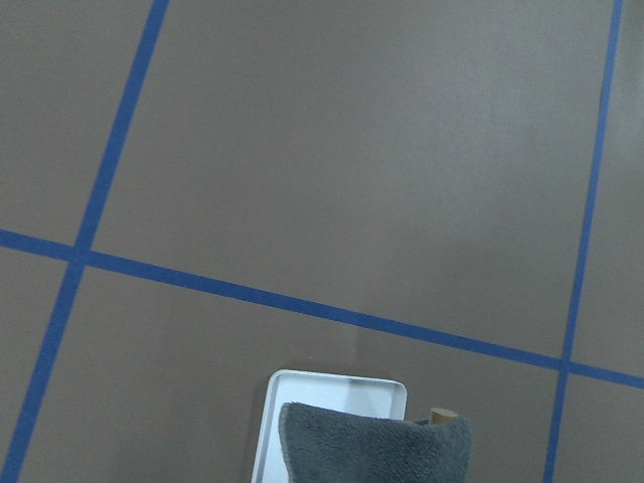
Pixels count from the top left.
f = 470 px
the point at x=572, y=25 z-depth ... 45 cm.
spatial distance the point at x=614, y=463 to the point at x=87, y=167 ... 50 cm.
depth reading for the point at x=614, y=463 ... 42 cm.
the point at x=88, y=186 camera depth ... 30 cm.
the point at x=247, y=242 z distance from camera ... 33 cm.
